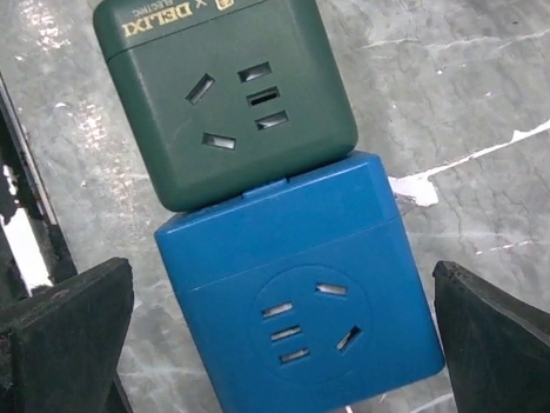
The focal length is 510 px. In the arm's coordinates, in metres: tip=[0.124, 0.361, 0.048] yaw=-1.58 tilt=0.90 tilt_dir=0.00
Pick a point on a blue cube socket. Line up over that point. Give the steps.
Blue cube socket: pixel (289, 262)
Spot straight below the gripper: (281, 272)
Offset right in the image ≈ 0.003 m
Offset up in the image ≈ 0.005 m
Image right, in the arm's axes = (cos(yaw), sin(yaw)) = (cos(-1.58), sin(-1.58)) = (-0.009, -1.000)
Image up, in the arm's axes = (-sin(yaw), cos(yaw)) = (1.000, -0.009)
Move = offset right × image right + offset up × image up = 0.003 × (-0.009, -1.000) + 0.005 × (1.000, -0.009) = (0.005, -0.003) m
Goal = tip + move = (0.124, 0.361) + (0.005, -0.003) = (0.129, 0.358) m
Length of the move = √(0.005² + (-0.003)²) = 0.006 m
Already lined up (within 0.02 m)? 0.006 < 0.02, so yes
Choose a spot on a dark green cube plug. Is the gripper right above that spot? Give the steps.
Dark green cube plug: pixel (213, 40)
Spot straight below the gripper: (281, 272)
Offset right in the image ≈ -0.016 m
Offset up in the image ≈ 0.060 m
Image right, in the arm's axes = (cos(yaw), sin(yaw)) = (cos(-1.58), sin(-1.58)) = (-0.009, -1.000)
Image up, in the arm's axes = (-sin(yaw), cos(yaw)) = (1.000, -0.009)
Move = offset right × image right + offset up × image up = -0.016 × (-0.009, -1.000) + 0.060 × (1.000, -0.009) = (0.060, 0.015) m
Goal = tip + move = (0.124, 0.361) + (0.060, 0.015) = (0.184, 0.376) m
Length of the move = √(0.060² + 0.015²) = 0.062 m
Lined up (within 0.02 m)? 0.062 ≥ 0.02, so no
